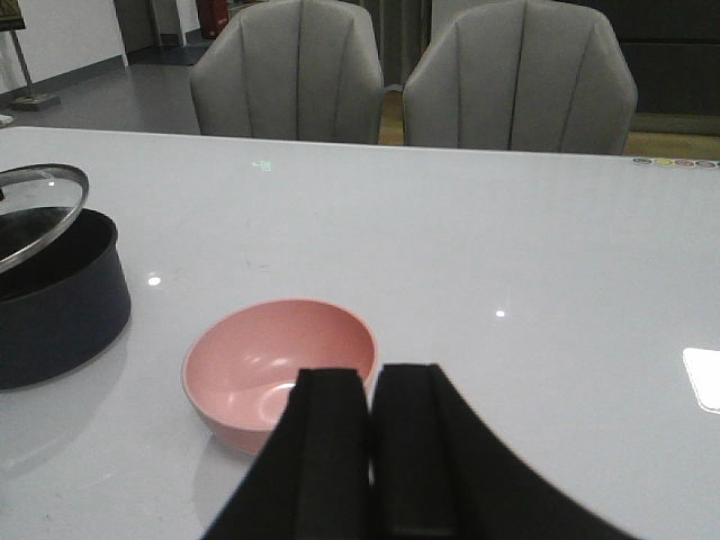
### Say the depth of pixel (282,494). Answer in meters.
It's roughly 0.075 m from the lens.

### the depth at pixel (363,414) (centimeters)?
About 9.5 cm from the camera.

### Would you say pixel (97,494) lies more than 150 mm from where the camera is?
yes

